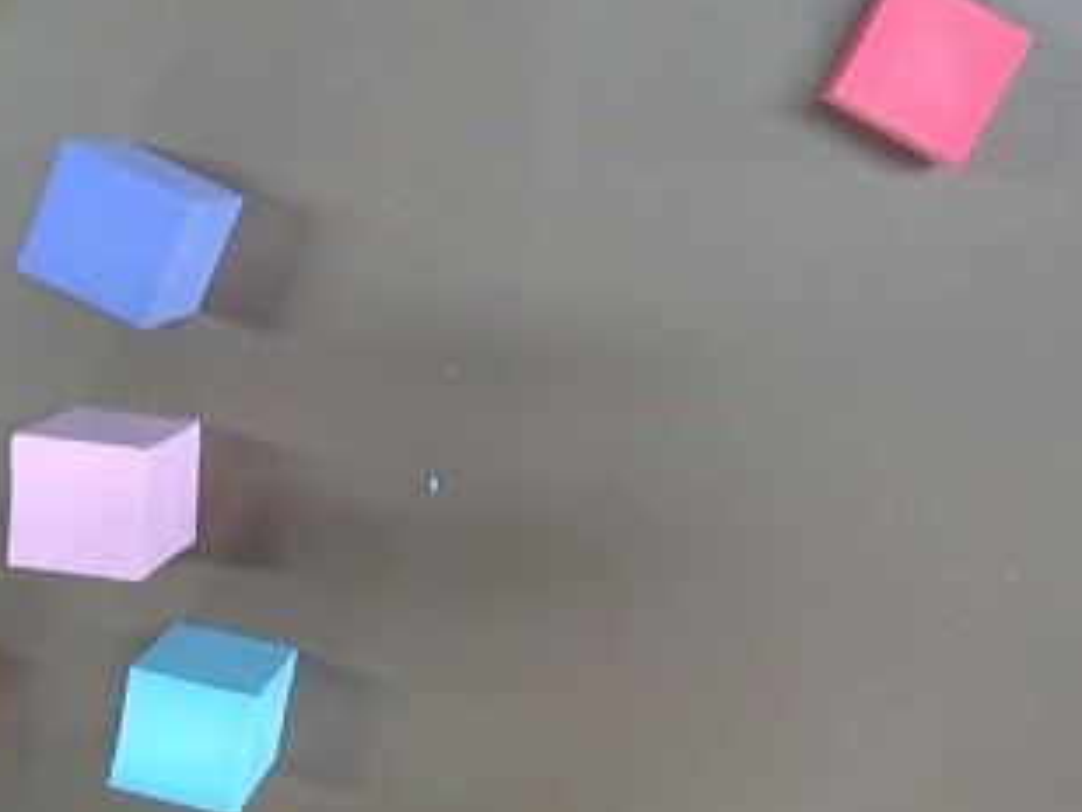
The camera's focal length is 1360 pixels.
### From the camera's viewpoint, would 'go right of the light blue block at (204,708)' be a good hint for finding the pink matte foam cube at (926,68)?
yes

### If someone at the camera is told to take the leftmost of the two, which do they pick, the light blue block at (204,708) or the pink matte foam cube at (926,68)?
the light blue block

